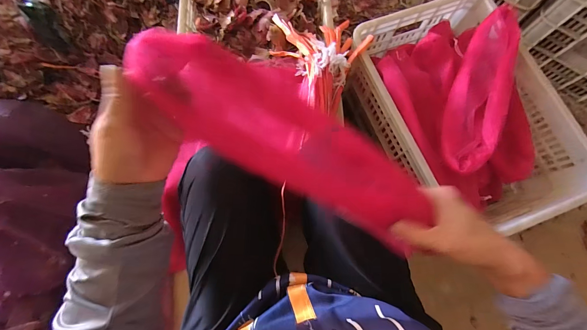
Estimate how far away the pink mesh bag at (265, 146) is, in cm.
30.2
